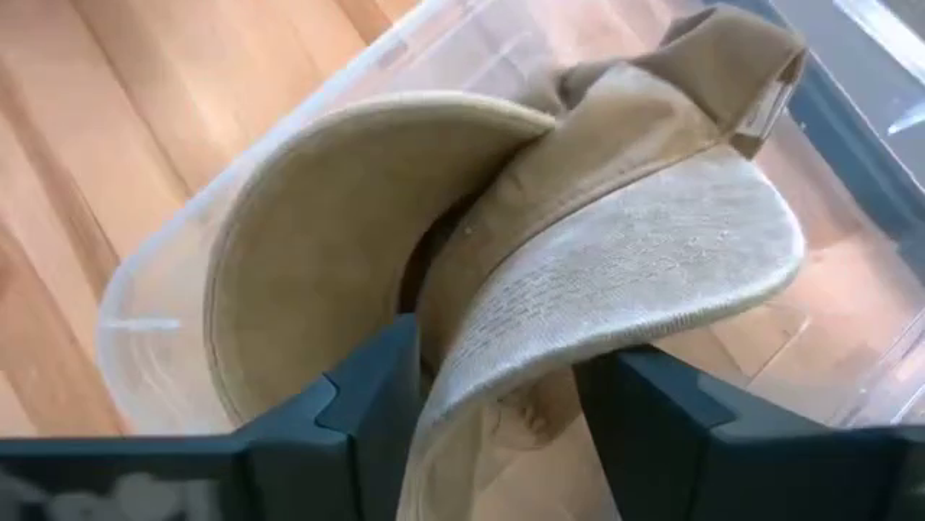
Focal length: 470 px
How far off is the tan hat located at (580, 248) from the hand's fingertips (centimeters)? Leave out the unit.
2.7

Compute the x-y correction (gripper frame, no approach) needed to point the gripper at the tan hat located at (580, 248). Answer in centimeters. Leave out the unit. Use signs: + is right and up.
(1.7, 2.0)

